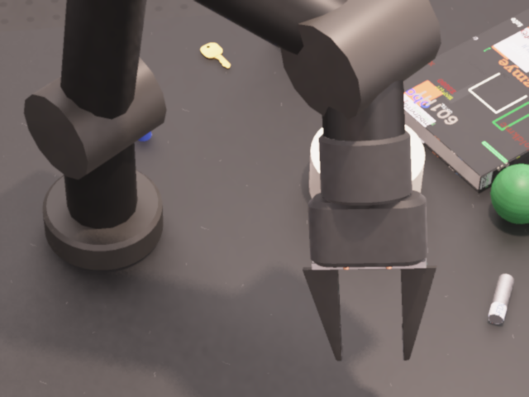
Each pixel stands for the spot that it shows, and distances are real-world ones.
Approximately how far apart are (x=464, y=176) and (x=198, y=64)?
31.0 centimetres

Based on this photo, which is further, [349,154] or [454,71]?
[454,71]

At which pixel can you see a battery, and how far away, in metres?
(501, 298), 1.590 metres

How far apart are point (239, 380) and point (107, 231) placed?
19.2 centimetres

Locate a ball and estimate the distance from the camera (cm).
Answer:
(512, 193), 163.4 cm

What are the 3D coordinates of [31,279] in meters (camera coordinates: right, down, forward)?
(-0.216, 0.075, 1.616)

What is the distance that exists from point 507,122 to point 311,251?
412 millimetres

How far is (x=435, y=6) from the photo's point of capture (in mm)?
1888

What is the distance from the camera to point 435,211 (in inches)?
66.22

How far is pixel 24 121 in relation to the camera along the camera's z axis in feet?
5.766

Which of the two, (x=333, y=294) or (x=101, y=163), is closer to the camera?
(x=333, y=294)

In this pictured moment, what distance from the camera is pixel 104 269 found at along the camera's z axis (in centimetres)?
161.8

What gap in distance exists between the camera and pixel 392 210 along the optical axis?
136.6 cm

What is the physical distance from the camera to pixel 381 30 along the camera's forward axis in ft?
4.348

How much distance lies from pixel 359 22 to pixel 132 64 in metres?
0.233

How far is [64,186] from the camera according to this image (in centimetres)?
164.9

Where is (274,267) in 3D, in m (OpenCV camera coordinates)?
(0.009, 0.065, 1.630)

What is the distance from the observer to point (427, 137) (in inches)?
68.33

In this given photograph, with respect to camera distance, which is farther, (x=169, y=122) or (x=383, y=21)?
(x=169, y=122)
